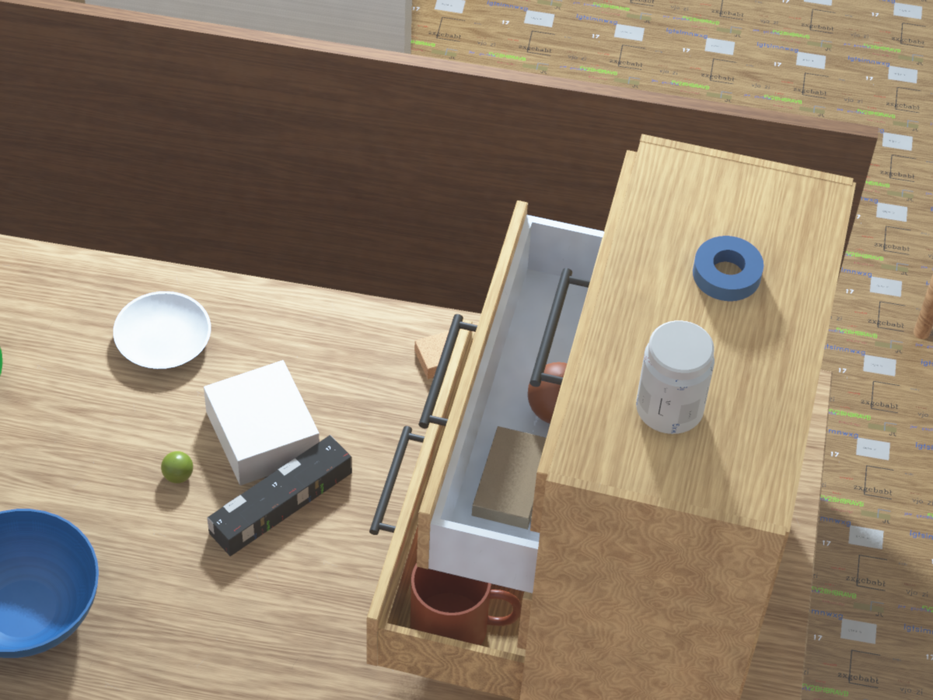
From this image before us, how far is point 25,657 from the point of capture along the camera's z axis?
98.53 inches

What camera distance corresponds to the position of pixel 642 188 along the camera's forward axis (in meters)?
2.188

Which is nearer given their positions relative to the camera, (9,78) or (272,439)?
(272,439)

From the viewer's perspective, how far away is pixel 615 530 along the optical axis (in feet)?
6.582

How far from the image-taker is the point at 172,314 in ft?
9.202

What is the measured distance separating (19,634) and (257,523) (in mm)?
309

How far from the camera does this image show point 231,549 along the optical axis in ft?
8.476

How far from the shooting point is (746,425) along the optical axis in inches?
79.35

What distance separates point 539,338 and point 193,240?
1.037 metres

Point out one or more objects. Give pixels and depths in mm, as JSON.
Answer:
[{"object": "box", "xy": [509, 478], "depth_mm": 2219}]

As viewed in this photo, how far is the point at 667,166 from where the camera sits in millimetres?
2208

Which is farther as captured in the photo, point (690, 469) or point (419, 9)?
point (419, 9)

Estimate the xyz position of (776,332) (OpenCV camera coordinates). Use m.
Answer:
(0.302, -0.017, 2.083)

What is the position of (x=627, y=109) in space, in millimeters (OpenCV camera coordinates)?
(216, -322, 2861)

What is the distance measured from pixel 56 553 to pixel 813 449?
3.130 ft

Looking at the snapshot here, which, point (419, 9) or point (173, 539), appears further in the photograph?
point (419, 9)

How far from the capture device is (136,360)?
2744mm

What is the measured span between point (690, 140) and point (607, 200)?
0.584ft
